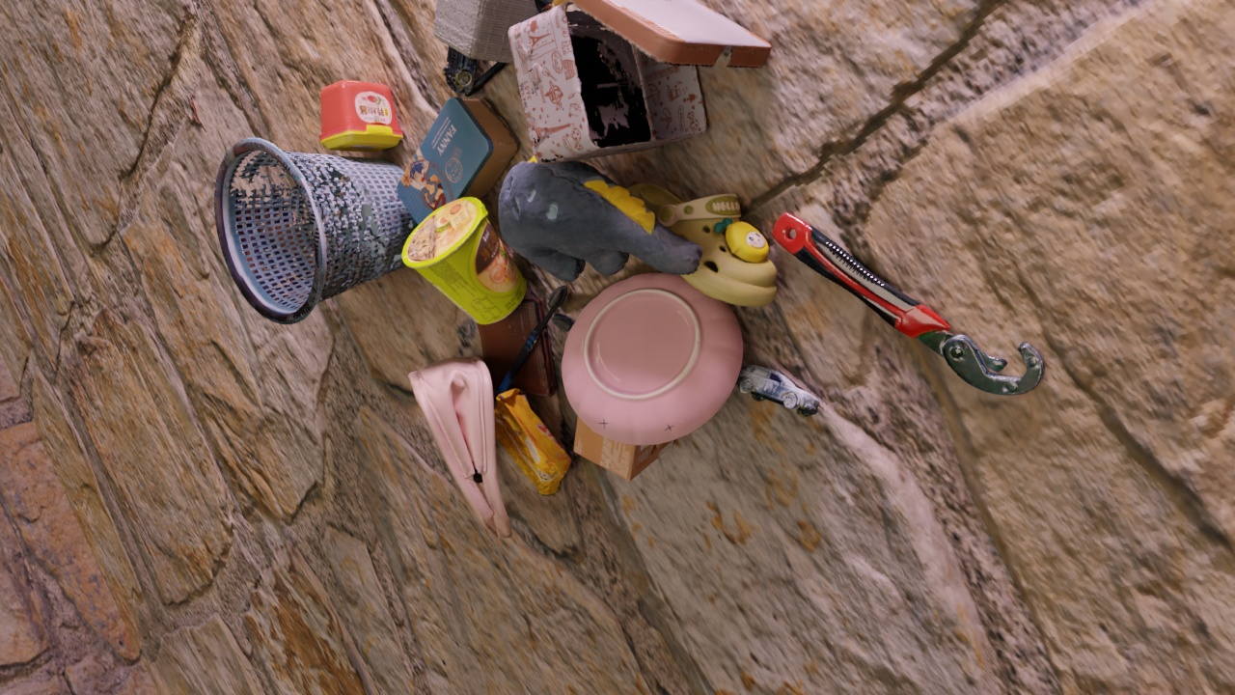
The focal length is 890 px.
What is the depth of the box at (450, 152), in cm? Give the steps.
Edge pixels: (488, 104), (416, 223)
Physical size ~ 16.8 cm
Apparent size = sqrt((488 - 416)**2 + (223 - 104)**2) = 139 px
Distance = focal length * physical size / apparent size = 890 * 16.8 / 139 = 107.6 cm
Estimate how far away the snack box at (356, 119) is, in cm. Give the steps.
Edge pixels: (320, 133), (403, 133)
Physical size ~ 10.7 cm
Apparent size = 403 - 320 = 83 px
Distance = focal length * physical size / apparent size = 890 * 10.7 / 83 = 114.7 cm
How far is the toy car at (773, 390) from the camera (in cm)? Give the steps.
Edge pixels: (739, 375), (820, 403)
Physical size ~ 8.5 cm
Apparent size = sqrt((820 - 739)**2 + (403 - 375)**2) = 86 px
Distance = focal length * physical size / apparent size = 890 * 8.5 / 86 = 88.0 cm
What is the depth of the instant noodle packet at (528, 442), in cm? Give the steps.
Edge pixels: (496, 397), (559, 484)
Physical size ~ 13.6 cm
Apparent size = sqrt((559 - 496)**2 + (484 - 397)**2) = 107 px
Distance = focal length * physical size / apparent size = 890 * 13.6 / 107 = 113.1 cm
